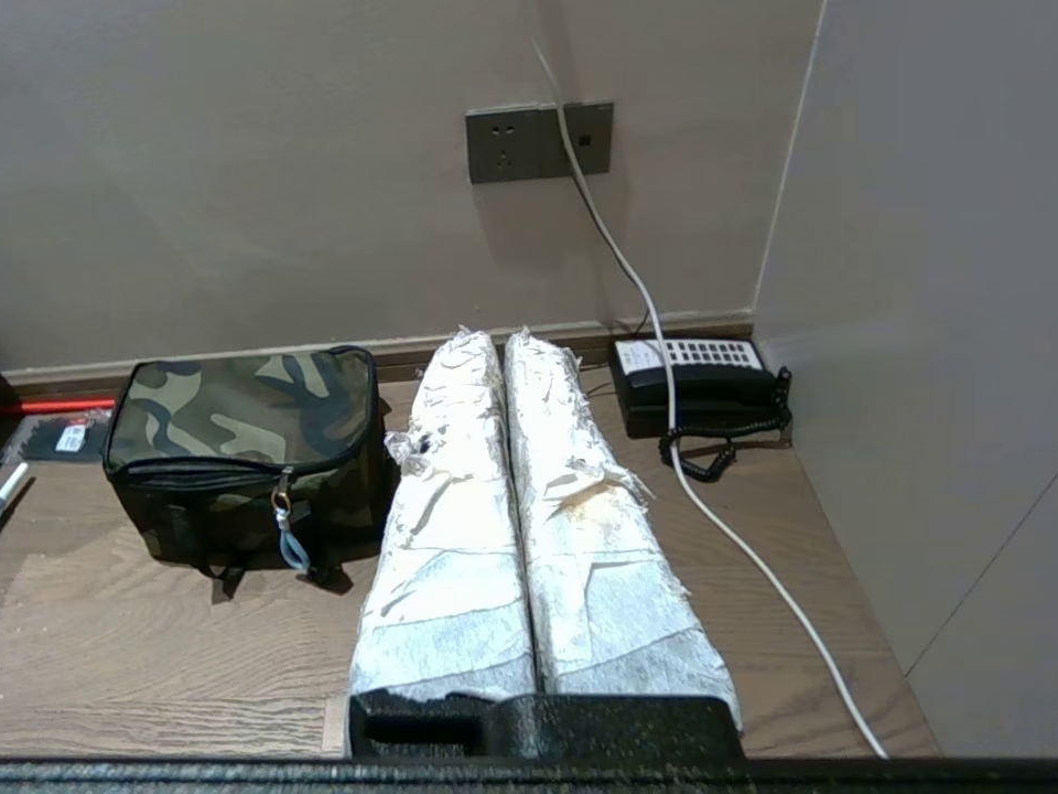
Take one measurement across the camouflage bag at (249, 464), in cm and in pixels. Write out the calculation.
True size ≈ 25.9 cm
Opposite edges: (241, 357), (257, 563)
Apparent size = √((257 - 241)² + (563 - 357)²) = 207 px
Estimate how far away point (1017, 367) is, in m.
0.547
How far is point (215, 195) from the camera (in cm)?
91.3
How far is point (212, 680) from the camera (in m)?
0.796
